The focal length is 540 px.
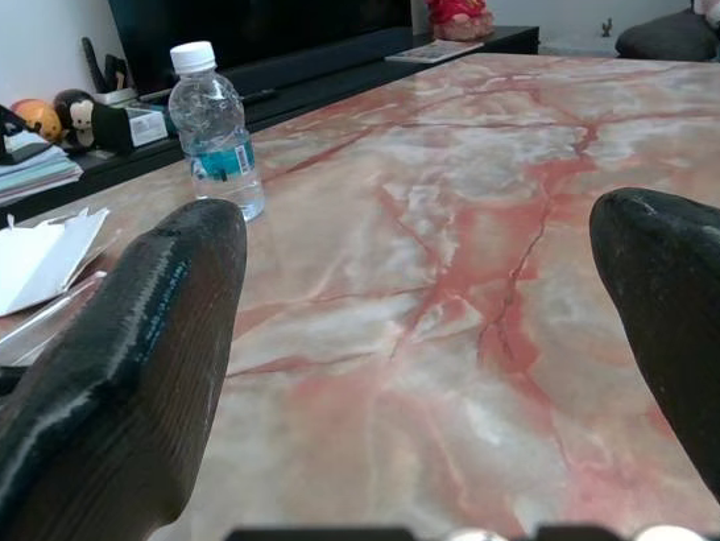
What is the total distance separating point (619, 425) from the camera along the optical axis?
226 millimetres

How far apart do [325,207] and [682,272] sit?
37.5 centimetres

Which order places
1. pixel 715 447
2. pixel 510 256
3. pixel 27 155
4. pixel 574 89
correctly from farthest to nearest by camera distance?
pixel 27 155 → pixel 574 89 → pixel 510 256 → pixel 715 447

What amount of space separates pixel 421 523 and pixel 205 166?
29.6 centimetres

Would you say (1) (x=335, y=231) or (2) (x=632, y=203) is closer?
(2) (x=632, y=203)

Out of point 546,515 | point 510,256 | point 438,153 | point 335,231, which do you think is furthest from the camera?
point 438,153

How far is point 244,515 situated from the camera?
0.697 ft

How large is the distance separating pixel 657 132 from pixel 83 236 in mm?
495

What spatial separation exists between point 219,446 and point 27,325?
188mm

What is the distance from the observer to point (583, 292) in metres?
0.302

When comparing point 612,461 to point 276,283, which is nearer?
point 612,461

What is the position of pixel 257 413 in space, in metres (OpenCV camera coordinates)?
(-0.049, 0.067, 0.256)

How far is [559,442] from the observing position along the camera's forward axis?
0.222 metres

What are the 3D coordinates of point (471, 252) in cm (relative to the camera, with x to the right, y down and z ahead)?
(7.2, -1.2, 35.3)

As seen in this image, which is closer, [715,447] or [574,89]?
[715,447]

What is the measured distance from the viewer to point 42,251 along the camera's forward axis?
405mm

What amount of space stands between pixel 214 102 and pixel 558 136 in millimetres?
323

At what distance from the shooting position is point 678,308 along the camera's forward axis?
7.6 cm

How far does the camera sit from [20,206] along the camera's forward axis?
102.1cm

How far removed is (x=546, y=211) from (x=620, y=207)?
12.24 inches

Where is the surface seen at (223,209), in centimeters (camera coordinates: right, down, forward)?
(-2.4, -1.1, 9.4)

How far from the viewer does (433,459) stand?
0.223 m

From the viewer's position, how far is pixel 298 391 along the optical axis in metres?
0.266
